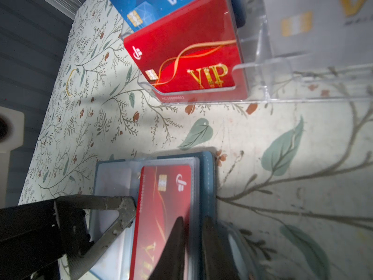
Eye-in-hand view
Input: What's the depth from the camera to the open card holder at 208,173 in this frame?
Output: about 10.5 cm
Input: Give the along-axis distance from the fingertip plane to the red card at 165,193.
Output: about 2.1 cm
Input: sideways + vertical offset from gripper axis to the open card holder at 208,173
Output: 1.0 cm right and 1.9 cm up
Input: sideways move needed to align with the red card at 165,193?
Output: 2.0 cm left
